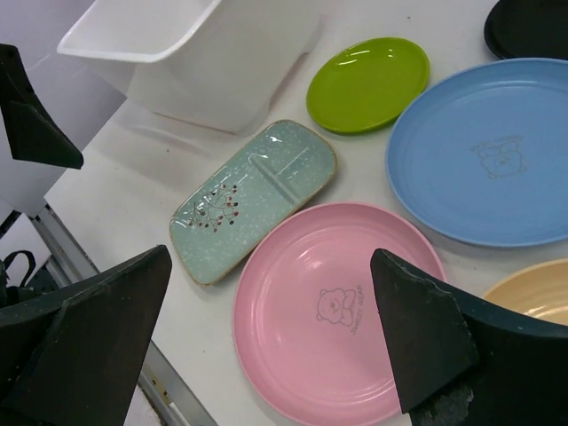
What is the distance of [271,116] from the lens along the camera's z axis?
0.49 meters

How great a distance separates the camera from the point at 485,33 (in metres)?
0.37

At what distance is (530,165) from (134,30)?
0.65 metres

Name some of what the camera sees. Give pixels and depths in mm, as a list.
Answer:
- bin (186, 52): 355 mm
- pink plate (333, 305): 325 mm
- tray (253, 195): 435 mm

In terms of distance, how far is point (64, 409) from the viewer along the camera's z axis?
0.267ft

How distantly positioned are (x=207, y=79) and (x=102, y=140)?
0.41m

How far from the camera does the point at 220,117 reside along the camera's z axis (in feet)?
1.53

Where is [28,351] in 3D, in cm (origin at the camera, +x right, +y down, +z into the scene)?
(-5.2, 2.7, 6.9)

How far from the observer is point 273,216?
40.4 centimetres

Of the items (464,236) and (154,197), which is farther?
(154,197)

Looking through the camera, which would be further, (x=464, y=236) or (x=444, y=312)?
(x=464, y=236)

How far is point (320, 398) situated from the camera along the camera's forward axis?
0.29 m

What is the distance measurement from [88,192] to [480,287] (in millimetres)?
631

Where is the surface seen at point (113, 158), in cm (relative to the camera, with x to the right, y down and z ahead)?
(-31.8, -11.1, 64.2)

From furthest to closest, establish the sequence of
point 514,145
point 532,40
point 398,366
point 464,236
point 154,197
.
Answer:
1. point 154,197
2. point 532,40
3. point 514,145
4. point 464,236
5. point 398,366

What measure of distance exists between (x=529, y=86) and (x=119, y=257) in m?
0.54

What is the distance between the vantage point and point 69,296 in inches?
3.52

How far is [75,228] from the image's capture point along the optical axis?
58.9cm
